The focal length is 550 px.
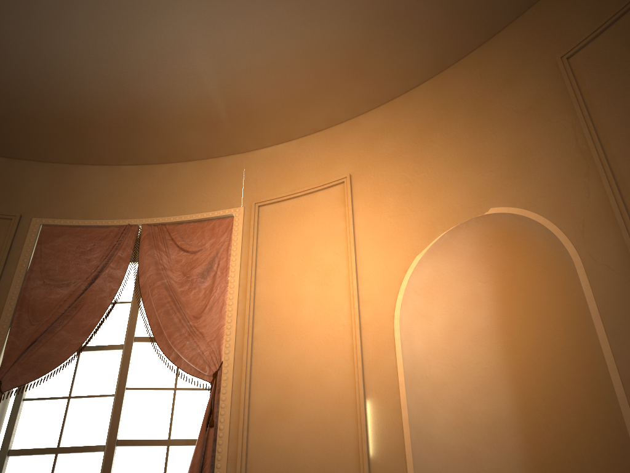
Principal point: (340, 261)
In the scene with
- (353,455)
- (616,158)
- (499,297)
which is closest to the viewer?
(616,158)

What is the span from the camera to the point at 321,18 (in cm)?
304

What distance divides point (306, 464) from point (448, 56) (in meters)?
2.45

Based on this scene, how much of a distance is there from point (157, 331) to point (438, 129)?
2.07 meters

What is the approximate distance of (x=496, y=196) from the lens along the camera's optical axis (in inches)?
108

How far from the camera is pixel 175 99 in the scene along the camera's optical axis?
3.49 metres

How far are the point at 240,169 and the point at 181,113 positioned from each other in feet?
1.76

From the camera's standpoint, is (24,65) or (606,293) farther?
(24,65)

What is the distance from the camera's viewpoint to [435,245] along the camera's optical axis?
2.90m

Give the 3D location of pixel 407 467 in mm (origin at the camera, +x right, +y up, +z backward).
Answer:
(300, -914, -2431)

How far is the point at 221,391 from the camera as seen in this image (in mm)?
2999

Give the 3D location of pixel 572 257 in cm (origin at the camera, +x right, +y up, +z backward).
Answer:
(99, 2, -233)

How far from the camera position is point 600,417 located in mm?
2369

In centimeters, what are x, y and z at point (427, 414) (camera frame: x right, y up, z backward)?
(42, -74, -265)

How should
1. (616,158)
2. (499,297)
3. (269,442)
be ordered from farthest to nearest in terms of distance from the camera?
(499,297) → (269,442) → (616,158)

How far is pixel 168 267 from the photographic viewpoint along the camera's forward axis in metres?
3.53

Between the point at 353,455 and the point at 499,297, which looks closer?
the point at 353,455

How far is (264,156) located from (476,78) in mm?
1521

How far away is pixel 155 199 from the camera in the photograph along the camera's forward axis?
381cm

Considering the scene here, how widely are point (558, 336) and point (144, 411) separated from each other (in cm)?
230

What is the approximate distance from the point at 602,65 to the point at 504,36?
0.75 metres

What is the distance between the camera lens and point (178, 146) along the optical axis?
12.6 ft
